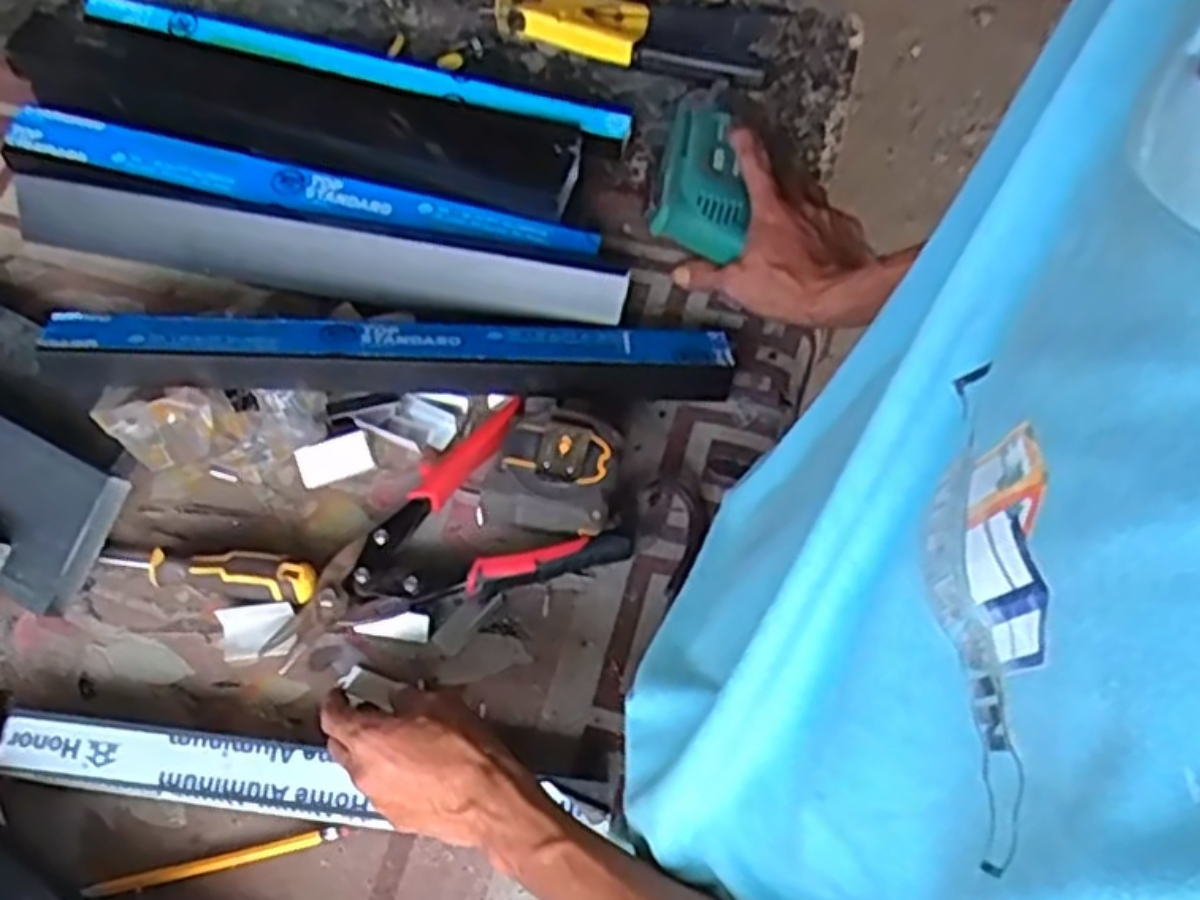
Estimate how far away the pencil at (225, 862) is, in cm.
57.7
